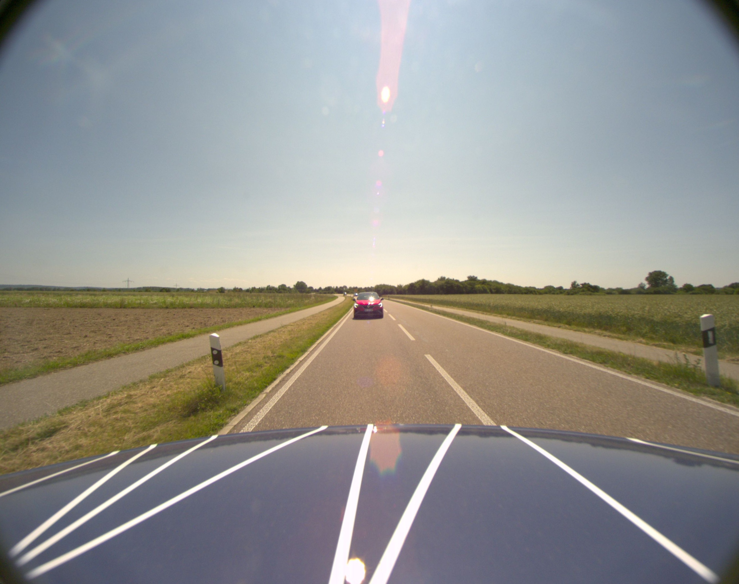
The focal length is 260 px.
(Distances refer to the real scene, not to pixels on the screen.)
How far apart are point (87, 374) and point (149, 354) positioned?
2.15m

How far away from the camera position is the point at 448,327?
1151cm

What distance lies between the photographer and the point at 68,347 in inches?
407

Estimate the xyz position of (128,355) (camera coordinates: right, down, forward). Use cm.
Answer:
(-769, 193, 823)

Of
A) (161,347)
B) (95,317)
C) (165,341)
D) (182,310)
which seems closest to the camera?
(161,347)

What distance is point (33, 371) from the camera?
254 inches

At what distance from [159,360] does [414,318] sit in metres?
12.2

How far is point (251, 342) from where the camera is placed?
10.1m

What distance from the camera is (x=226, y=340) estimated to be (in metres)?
11.1

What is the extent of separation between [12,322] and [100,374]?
21.3 meters

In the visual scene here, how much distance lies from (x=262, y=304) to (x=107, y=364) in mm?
28981

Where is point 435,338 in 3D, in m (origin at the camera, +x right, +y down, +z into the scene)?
(2.24, 1.52, 8.97)

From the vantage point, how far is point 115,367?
23.4ft

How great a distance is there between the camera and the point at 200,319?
20.5 m

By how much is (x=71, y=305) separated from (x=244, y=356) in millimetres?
39260

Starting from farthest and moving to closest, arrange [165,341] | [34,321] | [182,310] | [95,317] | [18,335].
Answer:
[182,310] → [95,317] → [34,321] → [18,335] → [165,341]

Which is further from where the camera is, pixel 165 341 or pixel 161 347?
pixel 165 341

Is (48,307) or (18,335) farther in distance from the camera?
(48,307)

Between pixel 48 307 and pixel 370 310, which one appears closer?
pixel 370 310

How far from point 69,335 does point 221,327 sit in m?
6.67

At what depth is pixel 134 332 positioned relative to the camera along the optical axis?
1381 cm

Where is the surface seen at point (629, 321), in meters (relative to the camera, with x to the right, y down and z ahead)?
(11.82, 1.23, 11.88)

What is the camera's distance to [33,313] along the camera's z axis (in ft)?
79.4
